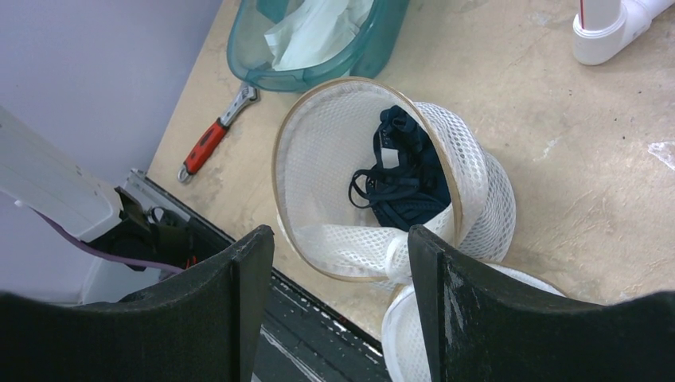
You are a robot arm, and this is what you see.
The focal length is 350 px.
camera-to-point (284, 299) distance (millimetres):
422
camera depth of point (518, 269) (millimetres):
294
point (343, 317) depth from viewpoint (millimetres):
374
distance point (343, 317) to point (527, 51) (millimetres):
329
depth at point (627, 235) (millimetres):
259
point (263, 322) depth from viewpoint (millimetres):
427
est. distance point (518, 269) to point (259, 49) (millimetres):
442
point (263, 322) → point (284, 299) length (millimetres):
41
